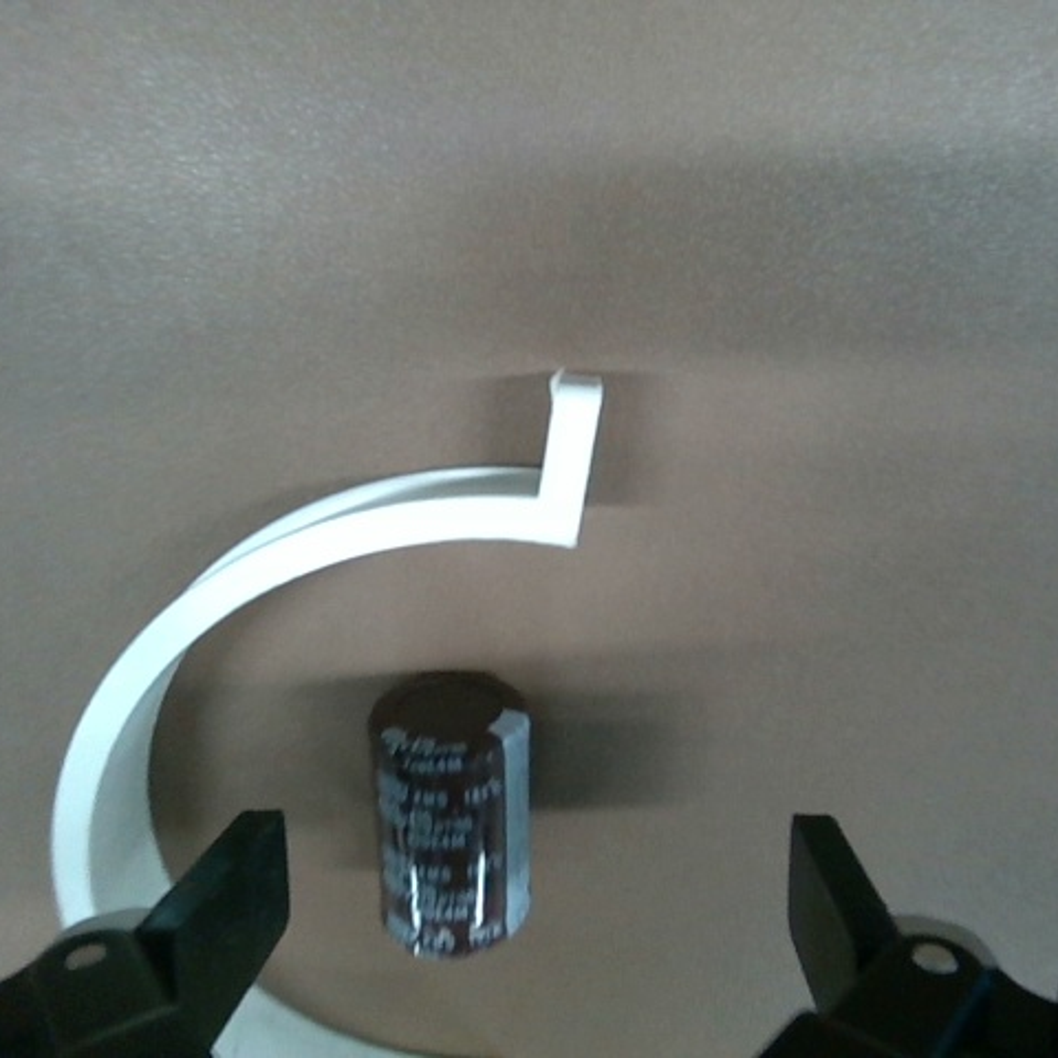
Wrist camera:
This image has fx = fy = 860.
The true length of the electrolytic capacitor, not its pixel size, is five centimetres.
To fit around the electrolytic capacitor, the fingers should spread three centimetres.
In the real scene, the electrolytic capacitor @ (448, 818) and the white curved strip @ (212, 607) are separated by five centimetres, point to point.
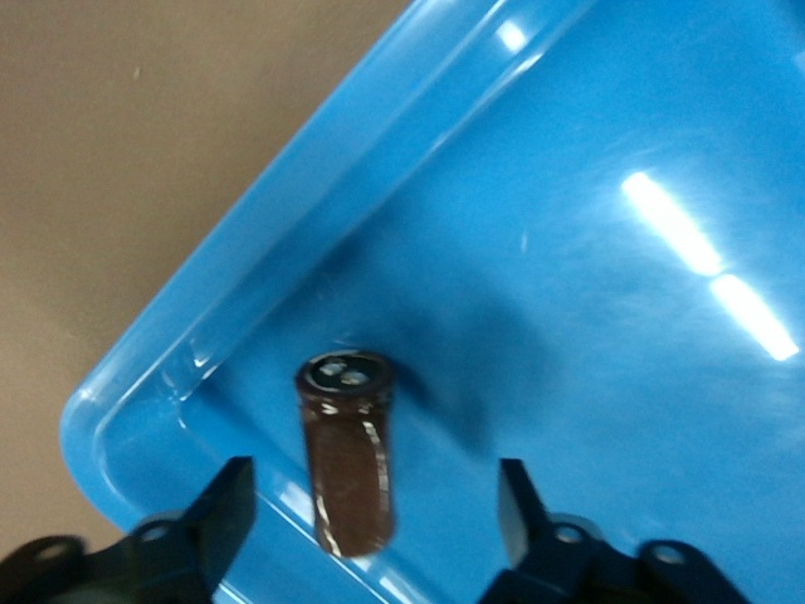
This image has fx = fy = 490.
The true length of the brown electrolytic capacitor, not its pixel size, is seven centimetres.
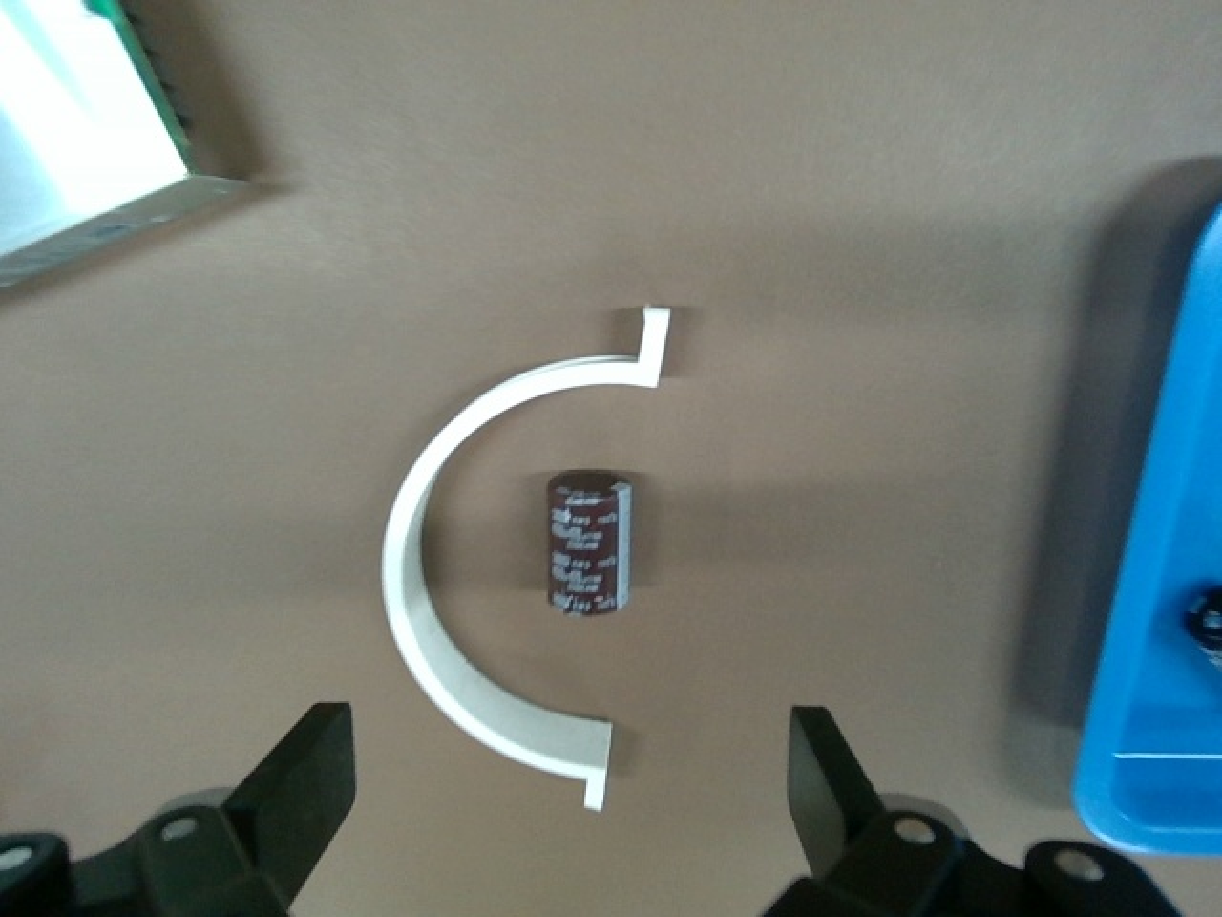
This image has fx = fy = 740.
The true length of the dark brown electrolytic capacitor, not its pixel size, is five centimetres.
